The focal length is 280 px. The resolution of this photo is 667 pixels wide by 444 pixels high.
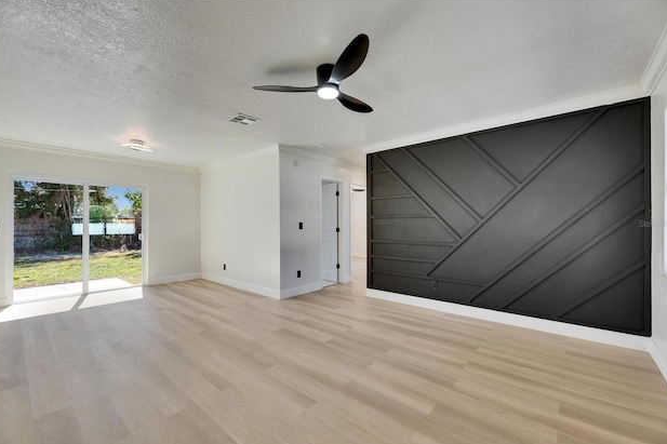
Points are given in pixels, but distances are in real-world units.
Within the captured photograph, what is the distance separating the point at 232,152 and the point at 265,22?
361 centimetres

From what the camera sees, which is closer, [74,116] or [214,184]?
[74,116]

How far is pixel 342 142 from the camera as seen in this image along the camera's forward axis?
453 centimetres

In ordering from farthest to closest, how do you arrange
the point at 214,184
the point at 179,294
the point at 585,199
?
1. the point at 214,184
2. the point at 179,294
3. the point at 585,199

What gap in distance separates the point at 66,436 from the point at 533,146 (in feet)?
15.6

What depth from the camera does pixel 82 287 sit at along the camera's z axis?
200 inches

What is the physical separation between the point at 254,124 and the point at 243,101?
0.73 m

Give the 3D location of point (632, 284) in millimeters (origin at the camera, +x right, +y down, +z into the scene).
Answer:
(2923, 612, 2749)

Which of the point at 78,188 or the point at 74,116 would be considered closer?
the point at 74,116

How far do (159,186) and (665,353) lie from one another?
7.53m

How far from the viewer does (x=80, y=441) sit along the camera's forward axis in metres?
1.61

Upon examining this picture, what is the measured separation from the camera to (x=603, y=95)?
9.35ft

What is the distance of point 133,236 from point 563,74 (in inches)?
277

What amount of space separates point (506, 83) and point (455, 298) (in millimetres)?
2650

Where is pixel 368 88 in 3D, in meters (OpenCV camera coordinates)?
(0.34, -1.29, 2.71)

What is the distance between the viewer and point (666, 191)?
2.36m

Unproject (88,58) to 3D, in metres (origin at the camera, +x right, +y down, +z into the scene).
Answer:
(-1.90, -1.27, 2.18)

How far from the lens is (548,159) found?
318cm

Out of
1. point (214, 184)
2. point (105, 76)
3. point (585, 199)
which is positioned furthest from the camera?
point (214, 184)

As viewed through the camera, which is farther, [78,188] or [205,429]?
[78,188]

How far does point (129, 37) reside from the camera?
1.93 metres

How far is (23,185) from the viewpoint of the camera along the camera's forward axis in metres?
4.54

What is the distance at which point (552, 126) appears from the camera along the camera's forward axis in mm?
3185
